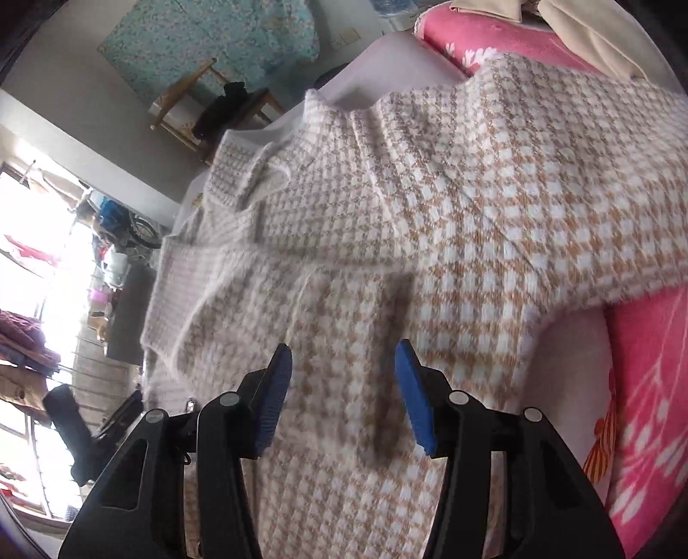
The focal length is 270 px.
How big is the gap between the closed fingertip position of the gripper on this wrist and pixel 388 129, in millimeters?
169

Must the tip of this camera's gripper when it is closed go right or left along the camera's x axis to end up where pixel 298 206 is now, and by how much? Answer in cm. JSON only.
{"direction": "left", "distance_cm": 4.0}

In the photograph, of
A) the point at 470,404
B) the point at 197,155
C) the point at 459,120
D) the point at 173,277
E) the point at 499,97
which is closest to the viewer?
the point at 470,404

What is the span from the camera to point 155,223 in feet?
4.71

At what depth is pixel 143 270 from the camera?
114.5 cm

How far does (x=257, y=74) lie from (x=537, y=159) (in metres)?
1.65

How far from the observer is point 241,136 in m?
0.33

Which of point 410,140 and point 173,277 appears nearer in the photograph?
point 410,140

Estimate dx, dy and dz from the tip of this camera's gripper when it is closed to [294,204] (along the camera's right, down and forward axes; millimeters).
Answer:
(-45, -111, 106)

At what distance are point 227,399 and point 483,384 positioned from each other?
9.9cm

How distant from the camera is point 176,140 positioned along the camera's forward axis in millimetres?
1255

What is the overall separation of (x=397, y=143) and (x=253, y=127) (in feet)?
4.90

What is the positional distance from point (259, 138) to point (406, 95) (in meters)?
0.24

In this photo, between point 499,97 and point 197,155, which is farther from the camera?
point 197,155

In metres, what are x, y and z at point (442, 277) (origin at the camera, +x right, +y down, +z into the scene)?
(0.047, -0.004, 0.118)

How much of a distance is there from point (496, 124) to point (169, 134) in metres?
1.83

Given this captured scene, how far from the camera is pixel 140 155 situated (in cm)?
107.1

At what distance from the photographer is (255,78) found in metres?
1.13

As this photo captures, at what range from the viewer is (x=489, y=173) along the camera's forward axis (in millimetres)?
113

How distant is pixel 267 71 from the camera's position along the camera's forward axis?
1.10 meters

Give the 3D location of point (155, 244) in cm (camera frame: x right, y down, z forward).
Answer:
(-142.4, -31.8, 164.8)

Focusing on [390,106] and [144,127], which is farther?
[144,127]

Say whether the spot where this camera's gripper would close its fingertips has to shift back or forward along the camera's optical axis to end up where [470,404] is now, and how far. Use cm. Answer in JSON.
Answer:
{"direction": "back", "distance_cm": 5.9}

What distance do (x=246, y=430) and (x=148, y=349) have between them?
36.8 cm

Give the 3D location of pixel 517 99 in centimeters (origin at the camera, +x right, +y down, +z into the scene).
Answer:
(9.5, -10.1, 9.3)

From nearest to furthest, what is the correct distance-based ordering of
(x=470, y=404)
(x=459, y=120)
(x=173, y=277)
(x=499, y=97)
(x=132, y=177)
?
1. (x=470, y=404)
2. (x=499, y=97)
3. (x=459, y=120)
4. (x=173, y=277)
5. (x=132, y=177)

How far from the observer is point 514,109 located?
0.10 m
